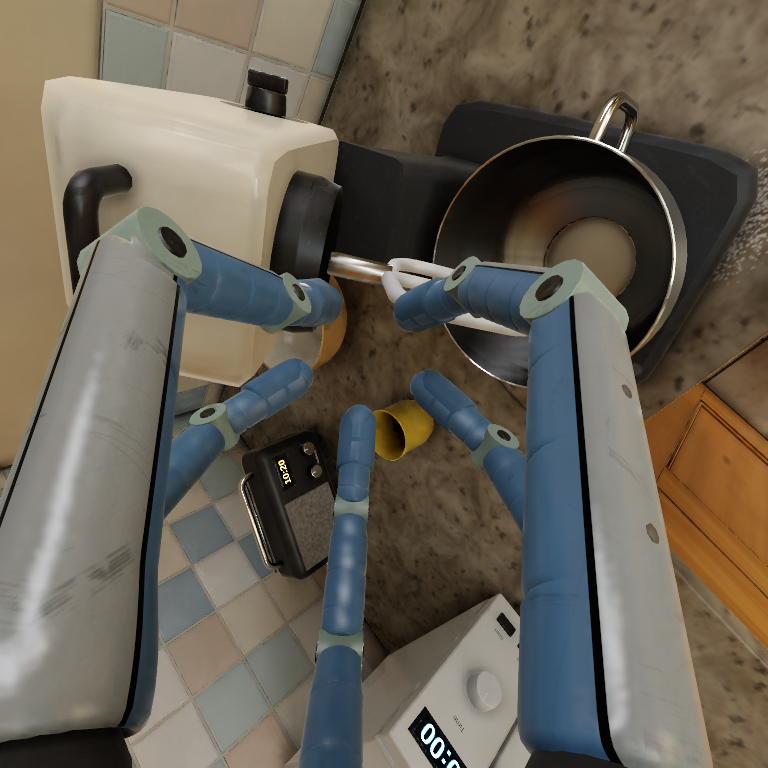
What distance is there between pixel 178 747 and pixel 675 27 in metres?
1.138

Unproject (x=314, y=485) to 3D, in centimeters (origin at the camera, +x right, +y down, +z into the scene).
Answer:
(-13.7, 20.0, 88.4)

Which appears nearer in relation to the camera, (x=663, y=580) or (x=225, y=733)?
(x=663, y=580)

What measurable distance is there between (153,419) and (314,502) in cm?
85.8

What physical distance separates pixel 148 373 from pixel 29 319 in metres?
0.801

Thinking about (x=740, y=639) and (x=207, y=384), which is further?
(x=207, y=384)

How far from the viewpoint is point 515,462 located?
144 mm

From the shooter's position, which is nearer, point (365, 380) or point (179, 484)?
point (179, 484)

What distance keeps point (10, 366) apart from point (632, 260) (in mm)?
886

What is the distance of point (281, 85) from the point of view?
348 mm

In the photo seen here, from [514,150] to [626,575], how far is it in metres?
0.388

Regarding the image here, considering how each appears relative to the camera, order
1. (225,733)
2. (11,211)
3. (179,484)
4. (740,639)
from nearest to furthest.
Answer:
1. (179,484)
2. (740,639)
3. (11,211)
4. (225,733)

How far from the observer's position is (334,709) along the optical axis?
112 mm

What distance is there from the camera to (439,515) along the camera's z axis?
768mm

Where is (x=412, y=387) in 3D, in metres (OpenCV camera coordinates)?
(0.011, 0.001, 0.174)

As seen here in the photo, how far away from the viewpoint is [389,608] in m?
0.925

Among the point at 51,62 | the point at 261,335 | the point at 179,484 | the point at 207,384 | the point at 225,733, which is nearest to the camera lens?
the point at 179,484

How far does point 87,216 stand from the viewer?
0.525ft

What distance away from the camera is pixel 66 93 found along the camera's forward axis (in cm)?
18.0

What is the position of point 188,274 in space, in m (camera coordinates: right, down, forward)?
(-0.033, -0.019, 0.076)

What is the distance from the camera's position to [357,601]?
14.6 centimetres

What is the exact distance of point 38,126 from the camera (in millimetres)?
503

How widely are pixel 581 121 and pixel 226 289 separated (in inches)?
19.92
